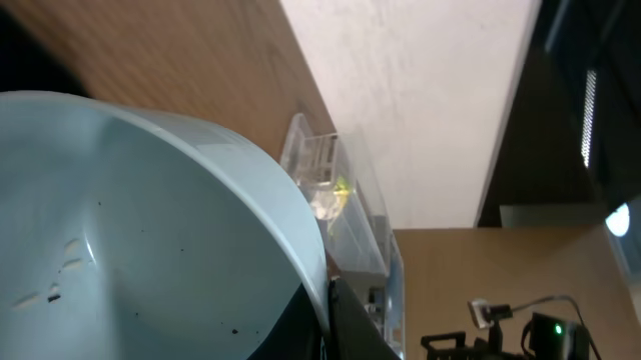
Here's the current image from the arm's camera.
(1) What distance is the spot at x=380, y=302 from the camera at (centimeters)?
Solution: around 69.3 centimeters
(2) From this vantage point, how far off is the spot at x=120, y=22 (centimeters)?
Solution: around 22.3 centimeters
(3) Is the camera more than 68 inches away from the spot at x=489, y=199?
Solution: no
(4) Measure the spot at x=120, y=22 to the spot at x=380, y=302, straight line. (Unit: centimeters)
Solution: around 65.3 centimeters
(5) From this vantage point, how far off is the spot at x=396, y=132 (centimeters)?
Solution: around 74.6 centimeters
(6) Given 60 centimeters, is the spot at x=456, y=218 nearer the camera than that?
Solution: no
